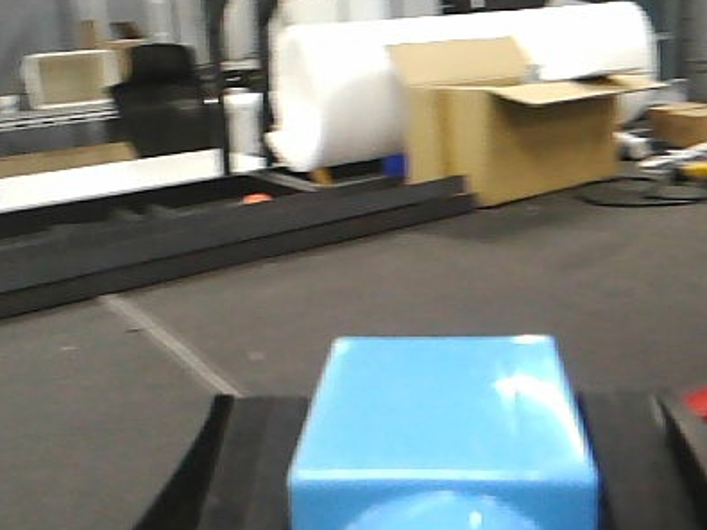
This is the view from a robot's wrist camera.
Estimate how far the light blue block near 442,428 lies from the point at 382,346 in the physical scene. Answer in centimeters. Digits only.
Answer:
2.2
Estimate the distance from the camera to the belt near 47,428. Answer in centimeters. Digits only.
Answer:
102.4
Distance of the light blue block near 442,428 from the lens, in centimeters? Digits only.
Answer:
9.9
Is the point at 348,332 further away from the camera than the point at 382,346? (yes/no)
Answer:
Yes.
